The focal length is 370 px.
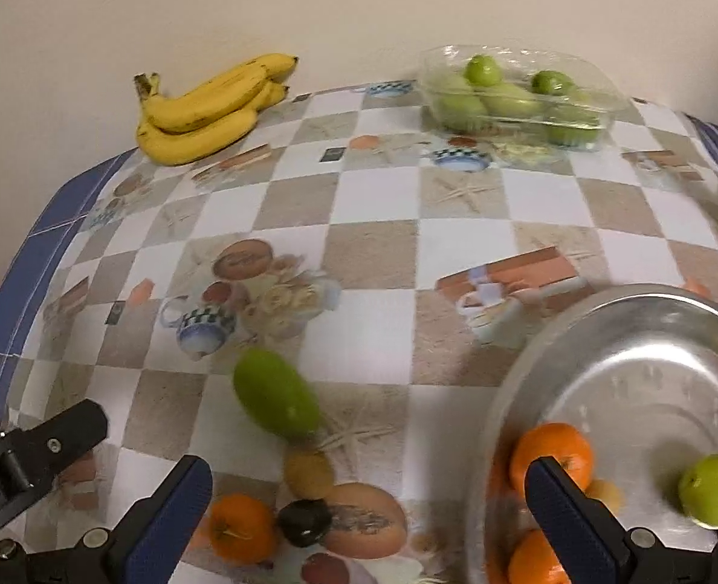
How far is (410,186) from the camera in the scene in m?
0.284

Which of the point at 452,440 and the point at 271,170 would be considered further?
the point at 271,170

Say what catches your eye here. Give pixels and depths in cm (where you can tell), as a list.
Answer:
- green mango (275, 394): 17.6 cm
- steel bowl (657, 323): 16.4 cm
- green apple (714, 491)

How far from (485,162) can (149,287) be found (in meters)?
0.304

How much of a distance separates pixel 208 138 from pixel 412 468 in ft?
1.306

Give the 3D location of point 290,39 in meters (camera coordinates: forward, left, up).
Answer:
(0.379, 0.084, 0.320)

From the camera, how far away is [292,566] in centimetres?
14.9

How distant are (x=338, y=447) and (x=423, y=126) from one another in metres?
0.299

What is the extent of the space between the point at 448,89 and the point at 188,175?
29.0 centimetres

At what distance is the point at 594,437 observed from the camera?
155 millimetres

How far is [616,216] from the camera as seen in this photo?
233mm

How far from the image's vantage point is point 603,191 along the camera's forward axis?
0.249m

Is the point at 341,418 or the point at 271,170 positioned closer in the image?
the point at 341,418

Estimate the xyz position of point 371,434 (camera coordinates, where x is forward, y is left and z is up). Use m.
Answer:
(0.185, -0.006, -0.075)

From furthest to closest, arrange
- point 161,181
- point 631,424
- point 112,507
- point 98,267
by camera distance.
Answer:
point 161,181, point 98,267, point 112,507, point 631,424

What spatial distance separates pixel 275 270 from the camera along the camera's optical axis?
0.864 feet

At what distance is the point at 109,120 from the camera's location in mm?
465

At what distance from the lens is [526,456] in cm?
13.7
